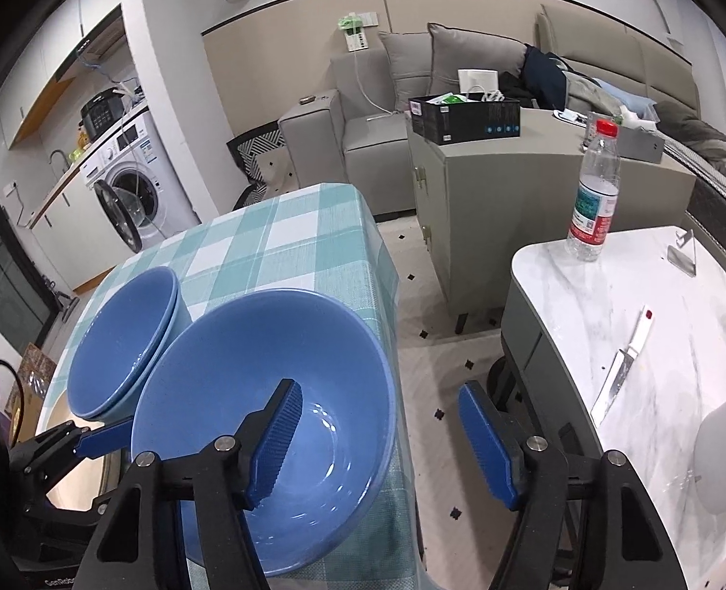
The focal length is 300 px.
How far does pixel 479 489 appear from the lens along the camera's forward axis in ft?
1.549

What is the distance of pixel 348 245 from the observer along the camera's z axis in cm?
35.3

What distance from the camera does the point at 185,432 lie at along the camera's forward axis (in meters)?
0.160

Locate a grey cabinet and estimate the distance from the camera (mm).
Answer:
(486, 172), 404 mm

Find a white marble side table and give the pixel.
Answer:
[653, 344]

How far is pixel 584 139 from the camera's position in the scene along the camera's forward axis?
1.369 ft

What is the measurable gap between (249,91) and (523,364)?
1855mm

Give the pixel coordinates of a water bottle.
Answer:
(595, 190)

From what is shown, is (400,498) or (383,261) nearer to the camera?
(400,498)

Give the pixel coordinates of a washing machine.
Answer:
(130, 180)

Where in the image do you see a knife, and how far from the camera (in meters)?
[623,358], 0.243 meters

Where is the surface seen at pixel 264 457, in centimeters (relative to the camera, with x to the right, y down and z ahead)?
(-2.9, 4.6, 7.1)

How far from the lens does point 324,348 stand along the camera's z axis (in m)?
0.179

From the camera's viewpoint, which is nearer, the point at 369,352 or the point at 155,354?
the point at 369,352

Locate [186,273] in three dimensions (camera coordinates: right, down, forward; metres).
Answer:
(-0.285, -0.038, 0.412)

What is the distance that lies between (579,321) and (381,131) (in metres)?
1.005

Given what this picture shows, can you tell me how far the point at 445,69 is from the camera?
875 mm

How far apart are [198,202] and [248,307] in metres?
1.419

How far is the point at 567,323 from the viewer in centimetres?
30.5

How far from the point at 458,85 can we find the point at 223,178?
125.5cm

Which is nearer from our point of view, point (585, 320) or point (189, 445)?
point (189, 445)

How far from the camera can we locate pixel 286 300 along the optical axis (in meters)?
0.185
